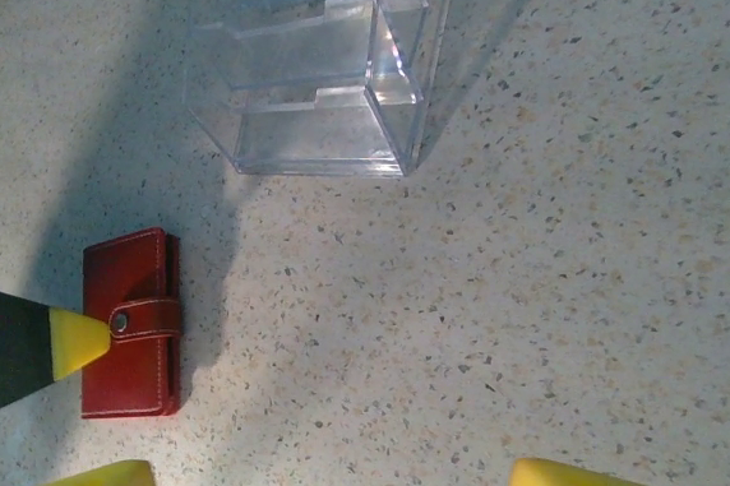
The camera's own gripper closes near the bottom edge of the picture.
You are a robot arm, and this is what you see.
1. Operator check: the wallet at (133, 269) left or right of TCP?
Left
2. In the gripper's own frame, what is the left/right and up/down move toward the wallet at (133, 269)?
Left 11.0 centimetres; down 3.8 centimetres
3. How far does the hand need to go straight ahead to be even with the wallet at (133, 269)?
19.2 centimetres
